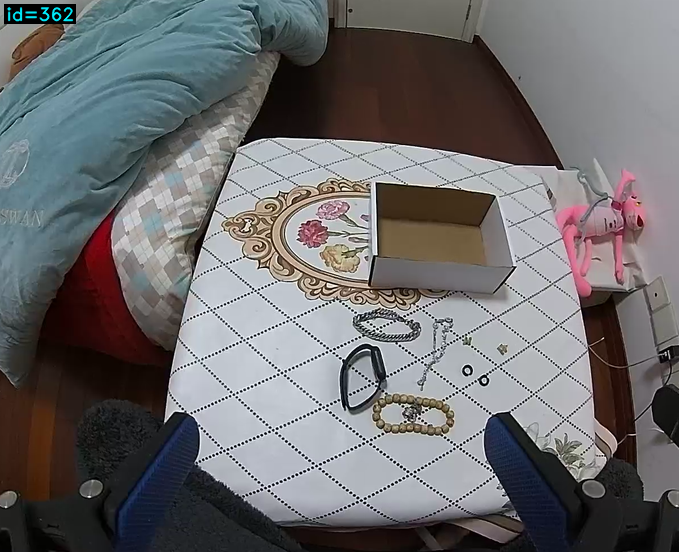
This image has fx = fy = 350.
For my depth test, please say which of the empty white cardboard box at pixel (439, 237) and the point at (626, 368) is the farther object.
the point at (626, 368)
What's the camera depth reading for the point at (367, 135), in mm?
~1287 mm
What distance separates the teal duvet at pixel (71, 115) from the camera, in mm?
~373 mm
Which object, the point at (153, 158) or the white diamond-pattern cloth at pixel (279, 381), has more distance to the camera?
the point at (153, 158)
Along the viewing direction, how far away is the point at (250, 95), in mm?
~703 mm
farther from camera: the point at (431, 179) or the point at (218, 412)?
the point at (431, 179)
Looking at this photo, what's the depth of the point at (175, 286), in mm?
~469 mm
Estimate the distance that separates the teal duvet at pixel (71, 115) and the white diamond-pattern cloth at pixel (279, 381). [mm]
~510 mm
